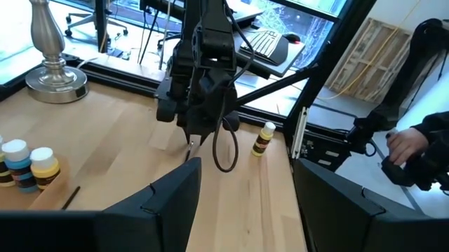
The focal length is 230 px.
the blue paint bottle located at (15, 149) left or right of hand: left
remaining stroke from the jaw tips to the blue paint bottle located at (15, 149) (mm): 199
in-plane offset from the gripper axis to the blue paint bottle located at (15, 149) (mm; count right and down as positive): (-319, 85)
